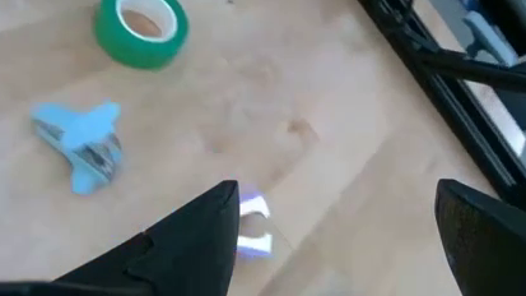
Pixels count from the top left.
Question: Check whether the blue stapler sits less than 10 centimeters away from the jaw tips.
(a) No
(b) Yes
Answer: a

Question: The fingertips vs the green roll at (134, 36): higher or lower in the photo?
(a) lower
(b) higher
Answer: a

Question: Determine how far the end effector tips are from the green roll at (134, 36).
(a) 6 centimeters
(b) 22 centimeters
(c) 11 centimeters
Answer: b

